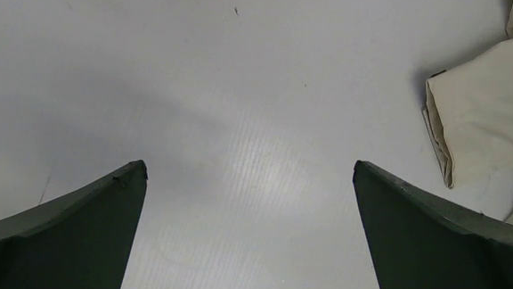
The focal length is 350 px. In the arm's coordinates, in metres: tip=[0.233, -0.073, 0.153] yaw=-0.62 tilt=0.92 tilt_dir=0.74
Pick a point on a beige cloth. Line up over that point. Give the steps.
Beige cloth: at (479, 113)
Where the gripper would land: (205, 149)
Offset right in the image ~ 0.285 m
Offset up in the image ~ 0.033 m
Image right, in the arm's axes = (cos(yaw), sin(yaw)) = (cos(-0.62), sin(-0.62)) = (0.814, -0.581)
Image up, in the arm's axes = (-sin(yaw), cos(yaw)) = (0.581, 0.814)
Move = offset right * image right + offset up * image up = 0.285 * (0.814, -0.581) + 0.033 * (0.581, 0.814) = (0.251, -0.139) m
Target = tip + move = (0.233, -0.073) + (0.251, -0.139) = (0.484, -0.212) m
Length of the move = sqrt(0.251**2 + (-0.139)**2) = 0.287 m
Lined up before moving (within 0.02 m)? 0.287 >= 0.02, so no
